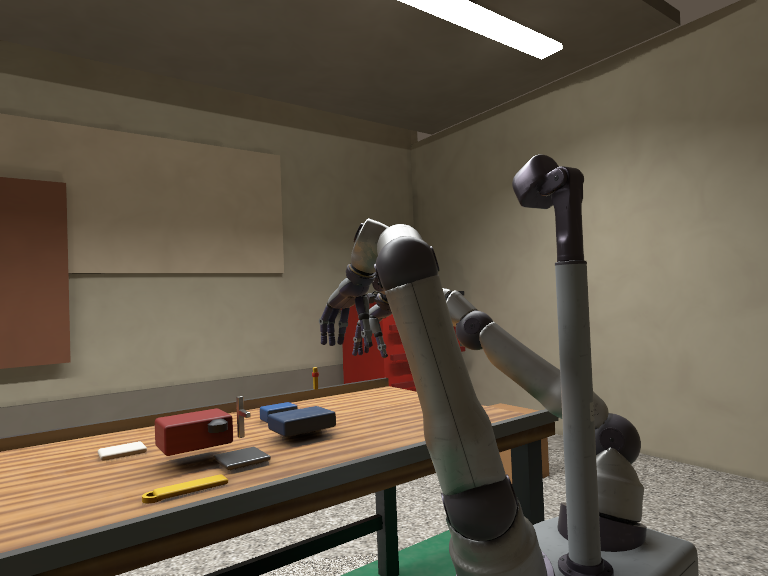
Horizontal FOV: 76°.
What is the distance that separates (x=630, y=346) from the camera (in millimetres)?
3938

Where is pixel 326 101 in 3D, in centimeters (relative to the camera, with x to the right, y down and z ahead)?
(-52.5, -170.4, 450.0)

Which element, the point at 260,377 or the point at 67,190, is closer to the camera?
the point at 67,190

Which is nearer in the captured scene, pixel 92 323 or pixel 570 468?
pixel 570 468

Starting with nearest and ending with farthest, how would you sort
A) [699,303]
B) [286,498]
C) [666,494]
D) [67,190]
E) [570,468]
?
1. [570,468]
2. [286,498]
3. [666,494]
4. [699,303]
5. [67,190]

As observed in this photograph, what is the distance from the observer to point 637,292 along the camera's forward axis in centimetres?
388.5

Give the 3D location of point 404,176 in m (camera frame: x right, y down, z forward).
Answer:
(0.252, -1.369, 6.047)

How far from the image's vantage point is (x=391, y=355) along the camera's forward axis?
4.600 meters

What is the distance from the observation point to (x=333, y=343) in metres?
1.171

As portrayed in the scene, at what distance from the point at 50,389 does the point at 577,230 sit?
4.305m

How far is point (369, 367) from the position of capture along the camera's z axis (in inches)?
190.79

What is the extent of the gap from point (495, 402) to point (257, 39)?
12.851 feet

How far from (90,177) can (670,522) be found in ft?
15.522

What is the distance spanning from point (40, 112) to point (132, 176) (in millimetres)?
780

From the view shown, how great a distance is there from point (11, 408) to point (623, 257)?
4.859 meters

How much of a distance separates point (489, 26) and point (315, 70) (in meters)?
1.386

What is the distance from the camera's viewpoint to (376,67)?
3.878 m

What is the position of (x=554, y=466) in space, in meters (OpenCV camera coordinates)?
(1.270, 1.330, 3.669)

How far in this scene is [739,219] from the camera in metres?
3.322

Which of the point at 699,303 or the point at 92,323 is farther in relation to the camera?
the point at 92,323

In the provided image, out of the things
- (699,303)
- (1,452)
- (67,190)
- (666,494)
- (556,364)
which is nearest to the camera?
(1,452)

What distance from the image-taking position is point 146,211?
13.979ft

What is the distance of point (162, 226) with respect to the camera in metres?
4.332
